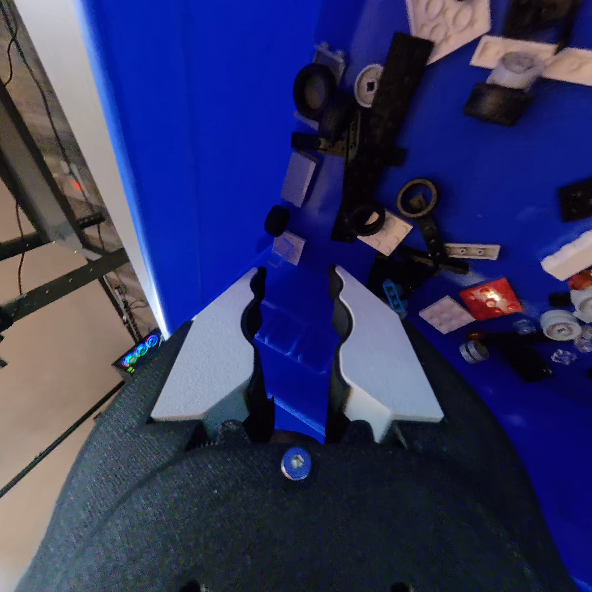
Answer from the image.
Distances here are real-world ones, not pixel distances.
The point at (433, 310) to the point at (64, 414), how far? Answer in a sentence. The point at (433, 310) and the point at (64, 414) sit about 351.2 cm from each other.
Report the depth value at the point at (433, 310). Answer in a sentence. Looking through the camera, the point at (433, 310) is about 17.4 cm away.
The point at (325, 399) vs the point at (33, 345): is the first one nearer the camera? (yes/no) Yes.
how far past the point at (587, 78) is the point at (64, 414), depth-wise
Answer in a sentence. The point at (64, 414) sits deeper in the scene than the point at (587, 78), by 237.5 cm.
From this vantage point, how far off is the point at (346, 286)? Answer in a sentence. Looking through the camera, the point at (346, 286) is about 11.3 cm away.
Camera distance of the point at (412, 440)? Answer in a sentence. Relative to the camera, the point at (412, 440) sits at a depth of 5.8 cm.
